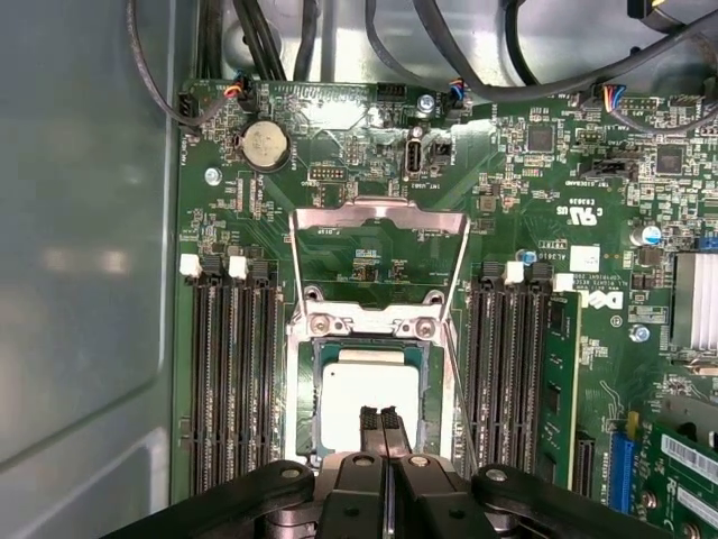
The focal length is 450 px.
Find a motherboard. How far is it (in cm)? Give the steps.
Pixel: (487, 270)
Edge pixels: (176, 290), (709, 302)
Span in the image = sqrt((709 - 176)^2 + (302 - 290)^2) = 533 px
Real span: about 23.5 cm
Distance from the camera = focal length * real span / span in the image = 450 * 23.5 / 533 = 19.8 cm
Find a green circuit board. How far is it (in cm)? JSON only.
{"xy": [550, 180], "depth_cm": 20.1}
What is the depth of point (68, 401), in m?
0.137
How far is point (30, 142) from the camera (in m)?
0.118
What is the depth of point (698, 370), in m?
0.200
